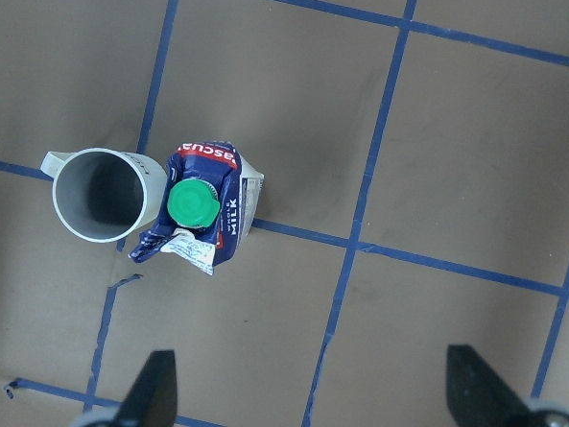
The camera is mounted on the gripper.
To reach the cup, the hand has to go left.
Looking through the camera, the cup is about 49 cm away.
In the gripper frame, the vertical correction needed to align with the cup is 3 cm up.
